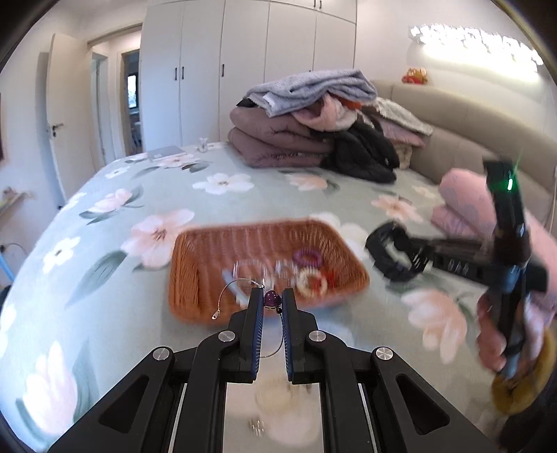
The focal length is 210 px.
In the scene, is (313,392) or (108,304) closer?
(313,392)

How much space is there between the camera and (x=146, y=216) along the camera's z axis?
47.5 cm

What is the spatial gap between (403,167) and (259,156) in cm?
86.7

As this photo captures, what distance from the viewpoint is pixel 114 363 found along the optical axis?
0.630ft

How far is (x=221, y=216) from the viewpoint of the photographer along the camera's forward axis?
496 millimetres

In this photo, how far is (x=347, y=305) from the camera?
0.318 meters

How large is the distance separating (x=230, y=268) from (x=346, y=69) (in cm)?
81.8

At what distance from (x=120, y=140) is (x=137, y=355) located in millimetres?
3564

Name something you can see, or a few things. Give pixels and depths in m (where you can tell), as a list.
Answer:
- purple heart pendant [272,299]: 0.125 m
- wicker basket [195,265]: 0.344 m
- pink pillow [463,199]
- small earring [256,425]
- pearl bracelet [275,394]

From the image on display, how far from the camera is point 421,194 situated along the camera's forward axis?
0.775 metres

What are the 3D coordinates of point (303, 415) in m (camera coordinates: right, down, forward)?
(0.033, 0.200, 0.181)

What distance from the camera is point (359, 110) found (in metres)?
0.859

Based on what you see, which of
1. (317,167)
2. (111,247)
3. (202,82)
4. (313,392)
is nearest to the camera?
(313,392)

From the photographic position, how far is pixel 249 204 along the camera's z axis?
0.557 m

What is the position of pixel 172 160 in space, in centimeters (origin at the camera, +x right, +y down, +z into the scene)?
(-46.9, -36.1, 87.2)

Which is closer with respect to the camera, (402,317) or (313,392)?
(313,392)

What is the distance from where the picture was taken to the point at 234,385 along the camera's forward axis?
20.7cm

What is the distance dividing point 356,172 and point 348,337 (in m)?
0.704
